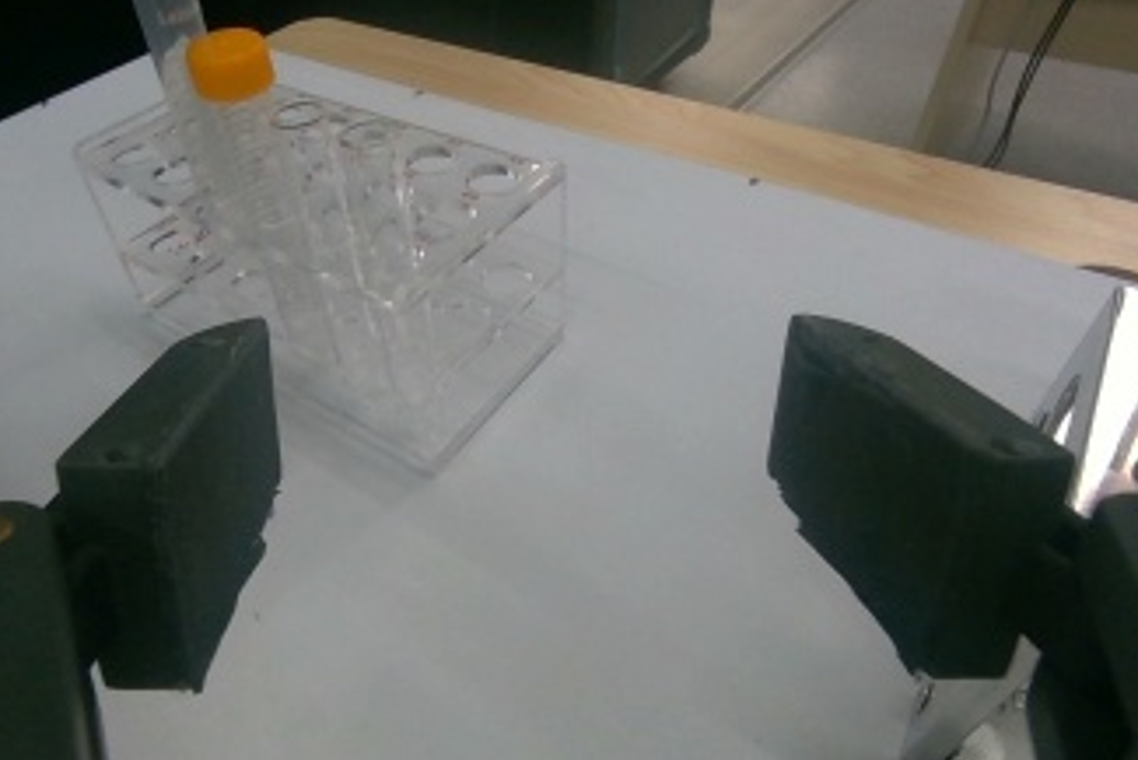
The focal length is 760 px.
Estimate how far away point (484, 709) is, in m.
0.19
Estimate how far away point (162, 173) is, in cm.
25.9
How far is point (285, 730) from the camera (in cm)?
19.1
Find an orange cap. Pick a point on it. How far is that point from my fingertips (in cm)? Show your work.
Where the fingertips would meet: at (532, 418), depth ~ 11.2 cm
Orange cap: at (229, 54), depth ~ 19.2 cm
Ahead = object depth - fingertip depth = 19.2 - 11.2 = 8.0 cm
Right of the fingertips ~ -7.0 cm
Down from the fingertips ~ -8.8 cm
Distance = sqrt(ahead**2 + right**2 + down**2) = sqrt(8.0**2 + (-7.0)**2 + (-8.8)**2) = 13.8 cm
